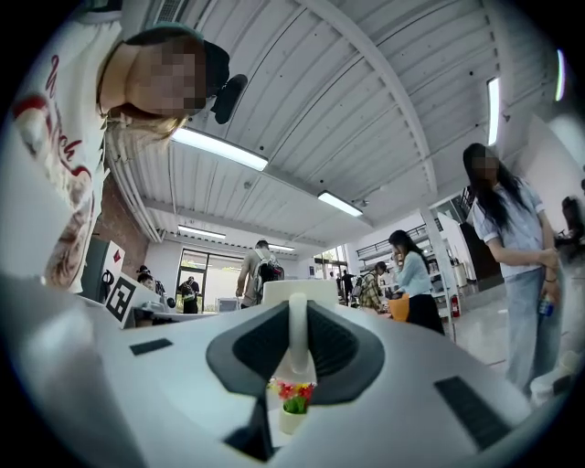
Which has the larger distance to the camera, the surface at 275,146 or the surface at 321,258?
The surface at 321,258
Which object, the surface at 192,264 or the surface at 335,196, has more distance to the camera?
The surface at 192,264
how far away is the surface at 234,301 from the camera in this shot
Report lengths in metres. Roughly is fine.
1.9 meters
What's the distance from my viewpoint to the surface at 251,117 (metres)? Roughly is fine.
1.3 meters
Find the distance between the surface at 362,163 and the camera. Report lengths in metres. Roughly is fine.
2.1 meters
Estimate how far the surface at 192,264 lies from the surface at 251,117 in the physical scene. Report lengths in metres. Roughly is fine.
5.0 meters
